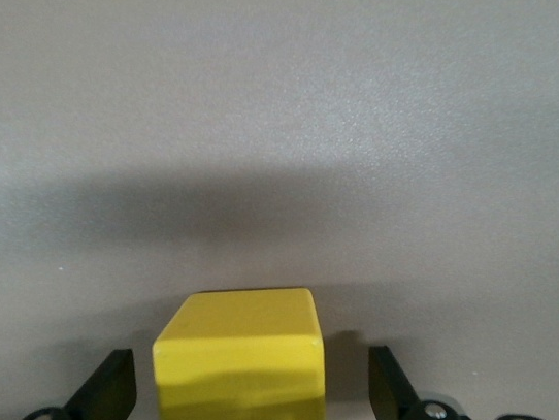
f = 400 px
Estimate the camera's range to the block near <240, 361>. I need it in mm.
119 mm
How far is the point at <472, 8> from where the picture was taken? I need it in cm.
15.2 cm
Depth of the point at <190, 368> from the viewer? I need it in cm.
12.0 cm
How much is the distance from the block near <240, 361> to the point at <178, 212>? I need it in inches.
2.6 in
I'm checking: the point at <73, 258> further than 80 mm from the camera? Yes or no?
yes
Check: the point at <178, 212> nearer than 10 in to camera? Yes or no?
yes
